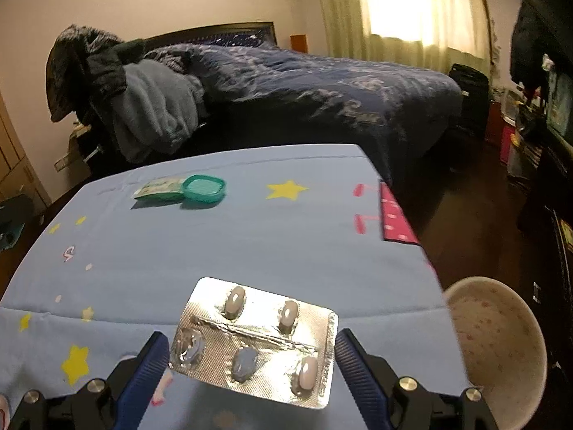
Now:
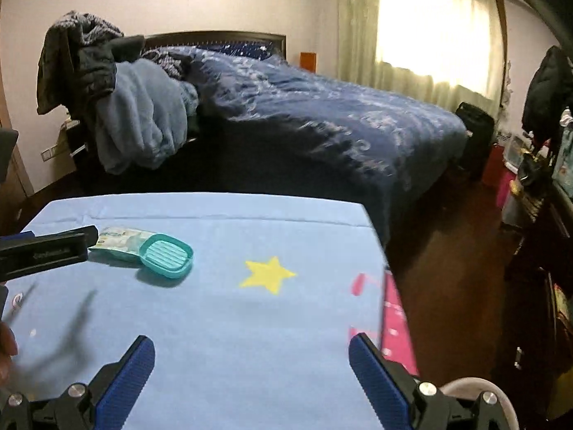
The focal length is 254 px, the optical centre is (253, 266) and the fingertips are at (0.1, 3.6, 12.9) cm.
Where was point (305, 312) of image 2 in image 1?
[318, 208]
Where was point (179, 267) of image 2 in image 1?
[216, 193]
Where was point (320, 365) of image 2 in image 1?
[335, 236]
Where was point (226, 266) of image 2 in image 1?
[251, 189]
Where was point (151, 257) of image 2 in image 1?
[192, 190]
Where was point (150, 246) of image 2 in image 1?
[190, 183]
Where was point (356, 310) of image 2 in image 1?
[359, 204]
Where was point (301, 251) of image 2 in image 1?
[310, 175]
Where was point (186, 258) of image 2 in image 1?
[220, 187]
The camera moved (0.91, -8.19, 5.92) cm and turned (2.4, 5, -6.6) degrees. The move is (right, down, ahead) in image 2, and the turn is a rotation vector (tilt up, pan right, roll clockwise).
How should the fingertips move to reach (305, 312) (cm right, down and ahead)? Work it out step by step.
Match in image 1: (318, 208)
Lens distortion: small
Without the rotation = (318, 208) rotated by (-2.4, -5, 6.6) degrees = (300, 226)
Shift in y = 226 - 312 = -86 px
Pixels from centre = 226 - 266 = -40 px
Depth = (focal length * move down - pixels from centre * move ahead) / shift = (254 * (-8.19) - (-40) * 5.92) / (-86) = (-2080.26 - (-236.8)) / (-86) = -1843.46 / (-86) = 21.4 cm
Right of the camera: about 4.5 cm
Down from the camera: about 4.0 cm
Offset = (right, down, depth) - fingertips = (4.5, 4.0, 21.4) - (0.1, 3.6, 12.9) = (4.4, 0.4, 8.5) cm
Would the fingertips close on that exact spot? no
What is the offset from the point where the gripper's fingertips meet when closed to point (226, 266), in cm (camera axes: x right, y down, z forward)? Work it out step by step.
Match in image 1: (251, 189)
Lens distortion: small
Without the rotation = (251, 189) rotated by (-2.4, -5, 6.6) degrees = (237, 199)
Shift in y = 199 - 266 = -67 px
Pixels from centre = 199 - 266 = -67 px
Depth = (focal length * move down - pixels from centre * move ahead) / shift = (254 * (-8.19) - (-67) * 5.92) / (-67) = (-2080.26 - (-396.64)) / (-67) = -1683.62 / (-67) = 25.1 cm
Right of the camera = (x - centre x) * depth / focal length = (226 - 253) * 25.1 / 254 = -2.7 cm
Down from the camera = (y - centre y) * depth / focal length = (266 - 266) * 25.1 / 254 = 0.0 cm
Offset = (right, down, depth) - fingertips = (-2.7, 0.0, 25.1) - (0.1, 3.6, 12.9) = (-2.8, -3.6, 12.2) cm
Would the fingertips close on that exact spot? no
